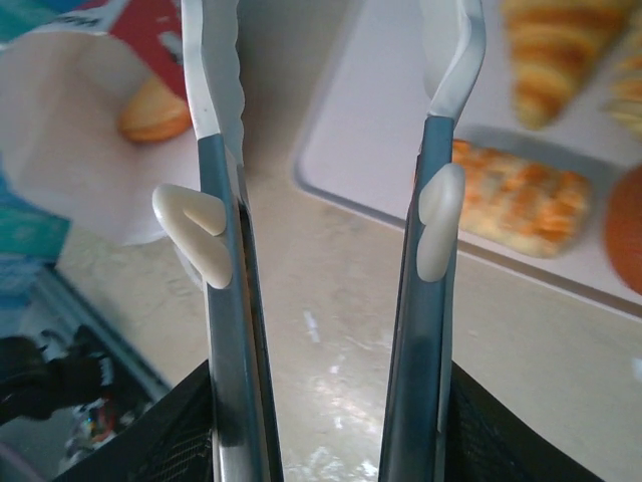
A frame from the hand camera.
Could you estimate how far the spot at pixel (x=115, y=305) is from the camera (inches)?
21.9 in

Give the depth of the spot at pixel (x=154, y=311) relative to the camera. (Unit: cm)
50.2 cm

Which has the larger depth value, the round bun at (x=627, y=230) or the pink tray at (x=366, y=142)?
the pink tray

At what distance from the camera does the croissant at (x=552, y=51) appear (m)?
0.257 m

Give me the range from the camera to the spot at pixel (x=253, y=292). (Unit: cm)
8.6 cm

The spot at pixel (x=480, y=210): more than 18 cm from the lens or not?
yep

